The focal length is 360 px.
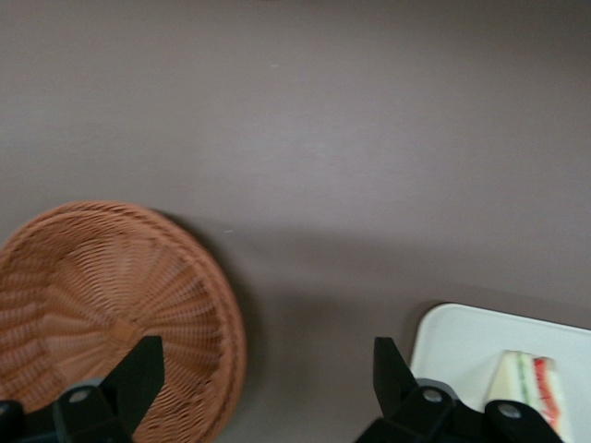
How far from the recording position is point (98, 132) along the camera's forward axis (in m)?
0.403

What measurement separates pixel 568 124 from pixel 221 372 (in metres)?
0.435

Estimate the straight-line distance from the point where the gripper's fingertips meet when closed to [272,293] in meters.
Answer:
0.234

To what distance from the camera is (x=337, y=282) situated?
388 mm

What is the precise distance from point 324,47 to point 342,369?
34.7 cm

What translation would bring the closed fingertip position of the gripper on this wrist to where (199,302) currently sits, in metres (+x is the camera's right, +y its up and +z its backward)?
(-0.096, -0.030, -0.226)

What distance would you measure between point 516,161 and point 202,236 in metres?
0.339

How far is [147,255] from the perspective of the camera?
1.289 ft

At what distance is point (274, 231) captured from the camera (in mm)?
391

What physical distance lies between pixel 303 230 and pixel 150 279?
0.581ft

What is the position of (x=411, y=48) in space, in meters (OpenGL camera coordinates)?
(0.116, 0.181, -0.363)

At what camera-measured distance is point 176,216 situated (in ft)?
1.313

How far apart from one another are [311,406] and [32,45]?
0.515 metres

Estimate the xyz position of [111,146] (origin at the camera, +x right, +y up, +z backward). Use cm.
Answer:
(-21.1, 9.1, -40.3)

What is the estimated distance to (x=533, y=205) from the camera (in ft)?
1.190

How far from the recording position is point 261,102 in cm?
38.2

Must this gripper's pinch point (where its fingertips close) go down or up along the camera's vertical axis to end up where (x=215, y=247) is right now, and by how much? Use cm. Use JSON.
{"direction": "up", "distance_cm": 2.9}

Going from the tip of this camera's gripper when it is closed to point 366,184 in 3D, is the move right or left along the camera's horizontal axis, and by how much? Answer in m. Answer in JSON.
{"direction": "right", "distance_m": 0.084}

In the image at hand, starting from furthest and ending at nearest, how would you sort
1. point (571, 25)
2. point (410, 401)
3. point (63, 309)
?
point (63, 309), point (571, 25), point (410, 401)

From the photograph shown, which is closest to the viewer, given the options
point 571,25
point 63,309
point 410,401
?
point 410,401

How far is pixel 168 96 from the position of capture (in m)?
0.392

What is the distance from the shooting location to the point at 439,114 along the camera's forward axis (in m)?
0.365

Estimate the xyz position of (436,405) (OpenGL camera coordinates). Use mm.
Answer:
(38, -50, -99)

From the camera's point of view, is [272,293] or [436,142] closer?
[436,142]

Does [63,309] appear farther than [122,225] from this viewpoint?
Yes

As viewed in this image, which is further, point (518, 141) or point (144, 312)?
point (144, 312)

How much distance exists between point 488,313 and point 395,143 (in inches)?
7.97
